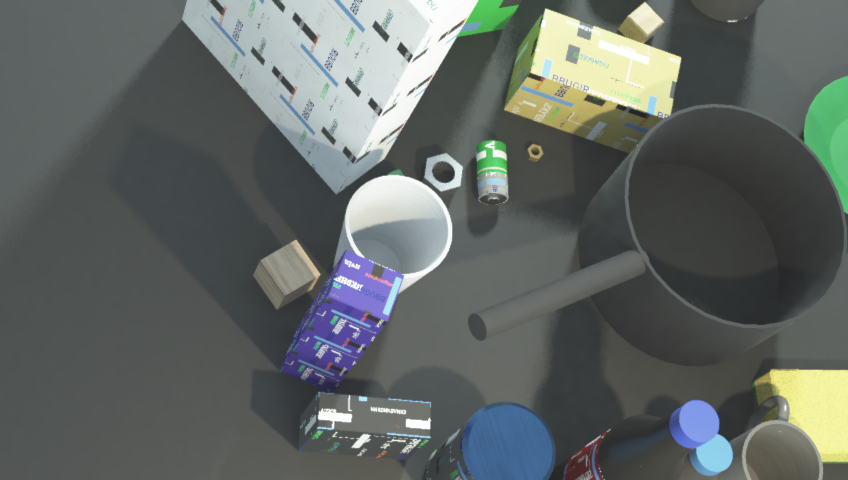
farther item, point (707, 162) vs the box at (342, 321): point (707, 162)
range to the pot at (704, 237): 1.42 metres
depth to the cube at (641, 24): 1.46 metres
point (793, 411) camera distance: 1.34 metres
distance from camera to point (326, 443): 1.23 metres
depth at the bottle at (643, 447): 1.14 metres
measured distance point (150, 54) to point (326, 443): 0.37 metres
